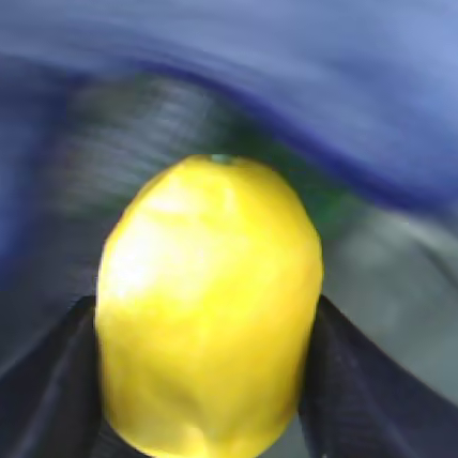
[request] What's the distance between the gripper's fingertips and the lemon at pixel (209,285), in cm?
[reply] Approximately 3.2 cm.
